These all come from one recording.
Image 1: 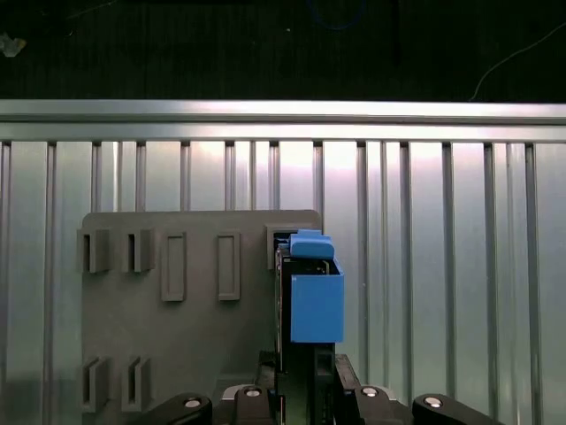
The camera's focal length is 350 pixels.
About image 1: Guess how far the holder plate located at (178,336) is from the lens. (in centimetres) 30
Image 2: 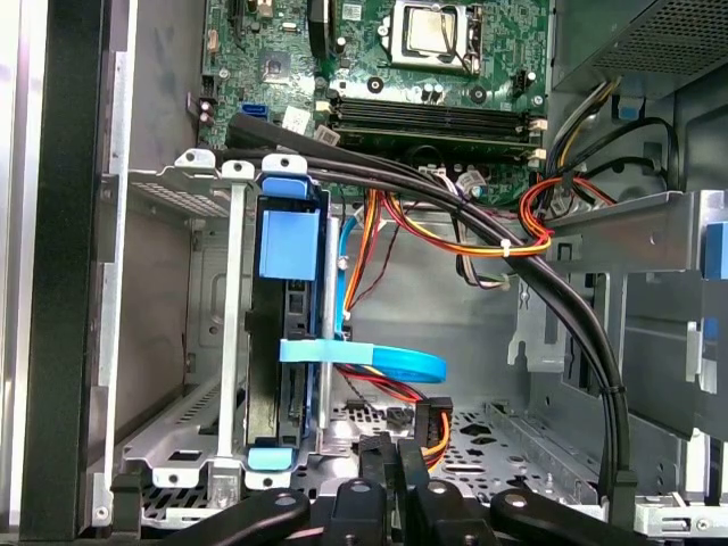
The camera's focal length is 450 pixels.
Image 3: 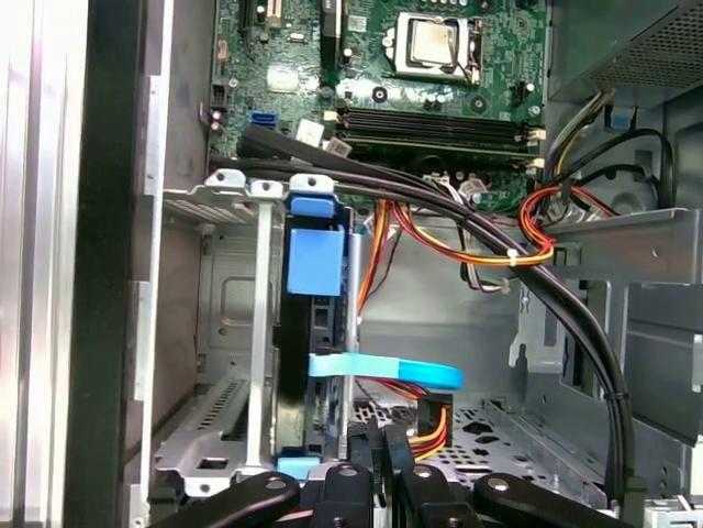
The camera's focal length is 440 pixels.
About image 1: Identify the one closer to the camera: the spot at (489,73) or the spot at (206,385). spot at (206,385)
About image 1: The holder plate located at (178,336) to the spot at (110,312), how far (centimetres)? 6
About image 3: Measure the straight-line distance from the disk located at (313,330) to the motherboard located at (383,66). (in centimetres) 23
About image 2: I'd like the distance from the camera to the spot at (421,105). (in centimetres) 31
